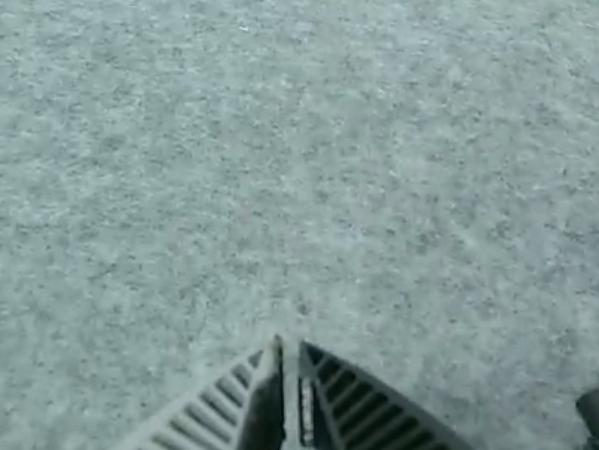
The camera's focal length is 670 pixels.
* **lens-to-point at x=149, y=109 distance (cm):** 23
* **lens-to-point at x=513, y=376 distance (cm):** 20
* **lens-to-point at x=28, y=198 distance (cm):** 21
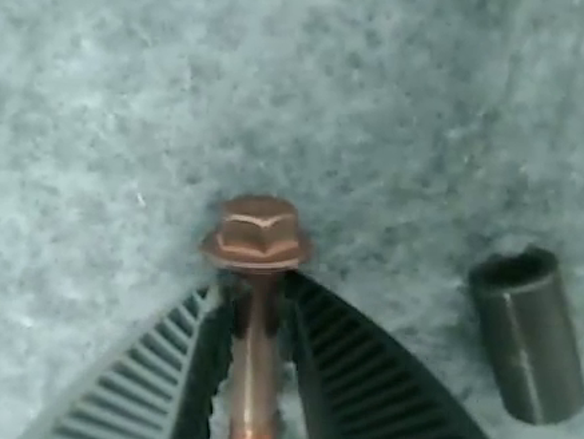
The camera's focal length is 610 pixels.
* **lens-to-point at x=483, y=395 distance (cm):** 14
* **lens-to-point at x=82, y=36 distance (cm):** 11
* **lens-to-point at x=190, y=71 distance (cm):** 12
